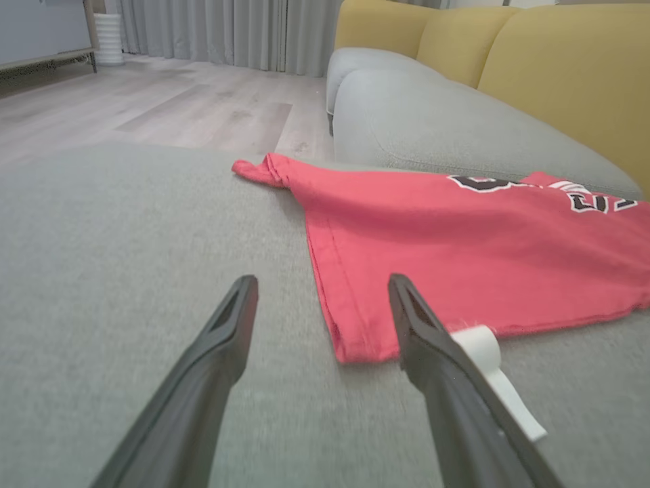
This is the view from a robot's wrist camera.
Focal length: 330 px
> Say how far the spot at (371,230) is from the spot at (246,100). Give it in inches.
85.9 inches
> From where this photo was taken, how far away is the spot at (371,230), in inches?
9.7 inches
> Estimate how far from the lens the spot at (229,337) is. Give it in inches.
3.1 inches
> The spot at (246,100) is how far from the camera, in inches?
84.8 inches
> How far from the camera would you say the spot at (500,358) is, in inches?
6.4 inches
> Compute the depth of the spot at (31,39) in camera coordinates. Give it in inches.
69.2 inches
